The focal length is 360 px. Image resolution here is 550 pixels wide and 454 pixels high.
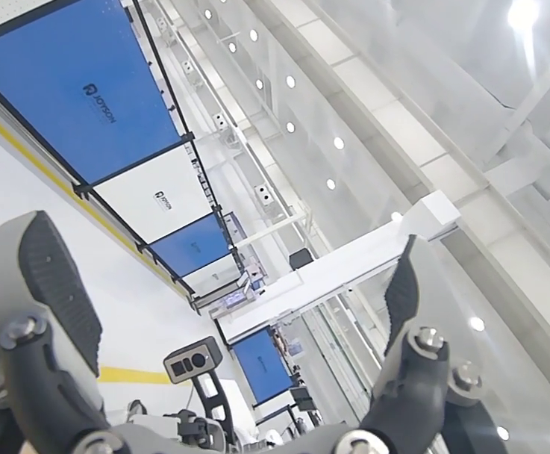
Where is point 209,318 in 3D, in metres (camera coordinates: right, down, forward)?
(-1.416, 1.996, 7.689)

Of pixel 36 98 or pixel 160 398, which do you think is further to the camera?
pixel 160 398

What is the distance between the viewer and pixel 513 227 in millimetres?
7364

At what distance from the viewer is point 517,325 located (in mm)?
7712

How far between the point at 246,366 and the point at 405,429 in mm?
8133

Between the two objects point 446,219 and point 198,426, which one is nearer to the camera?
point 198,426

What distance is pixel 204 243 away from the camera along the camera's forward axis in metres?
5.02

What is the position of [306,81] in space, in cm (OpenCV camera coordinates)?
(80.1, -371.5, 916.4)

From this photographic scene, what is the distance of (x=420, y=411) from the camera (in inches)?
2.66

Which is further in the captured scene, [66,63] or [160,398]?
[160,398]

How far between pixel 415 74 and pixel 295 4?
350.1 cm

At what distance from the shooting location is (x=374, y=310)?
9364 millimetres

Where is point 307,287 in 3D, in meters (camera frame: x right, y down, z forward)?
(0.673, 1.250, 7.486)

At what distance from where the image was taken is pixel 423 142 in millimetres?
8012

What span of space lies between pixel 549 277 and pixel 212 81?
28.539 feet

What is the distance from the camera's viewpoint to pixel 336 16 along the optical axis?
8.48m

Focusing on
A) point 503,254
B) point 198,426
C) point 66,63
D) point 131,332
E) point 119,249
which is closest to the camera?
point 198,426

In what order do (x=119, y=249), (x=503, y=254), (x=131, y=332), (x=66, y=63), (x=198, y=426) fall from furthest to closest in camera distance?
1. (x=503, y=254)
2. (x=119, y=249)
3. (x=131, y=332)
4. (x=66, y=63)
5. (x=198, y=426)

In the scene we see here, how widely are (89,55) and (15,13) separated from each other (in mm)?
463

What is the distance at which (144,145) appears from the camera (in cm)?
298.6

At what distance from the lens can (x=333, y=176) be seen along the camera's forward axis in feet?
31.05

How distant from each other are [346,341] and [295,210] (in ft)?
11.57

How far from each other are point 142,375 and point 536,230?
7441 mm
